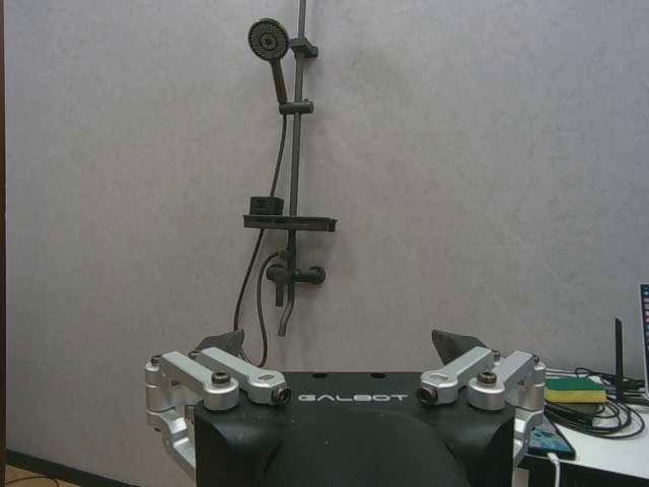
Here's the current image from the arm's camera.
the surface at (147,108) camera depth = 136 cm
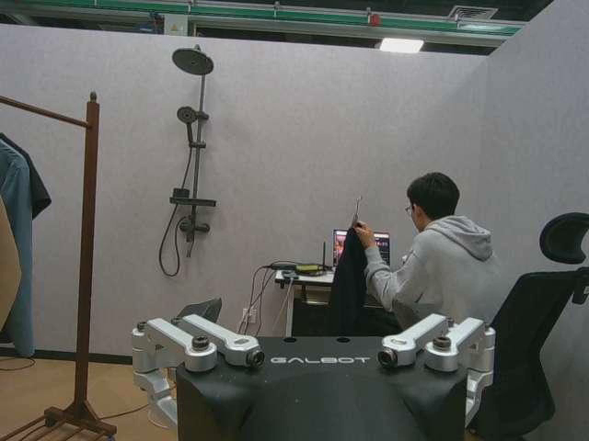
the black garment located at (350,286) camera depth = 127 cm
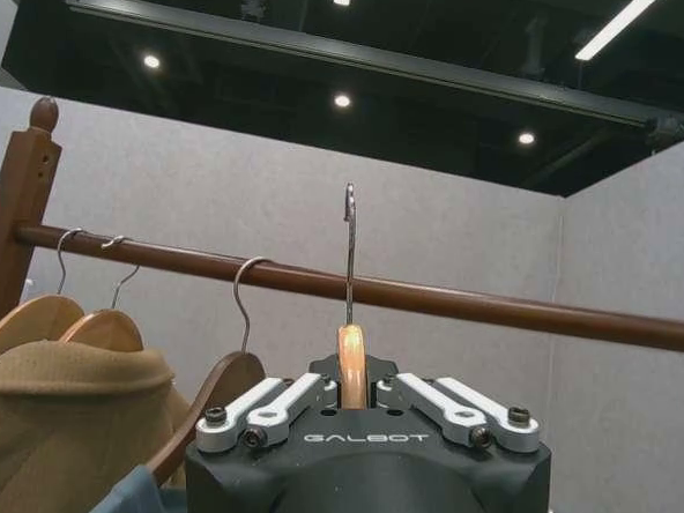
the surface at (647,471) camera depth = 103 cm
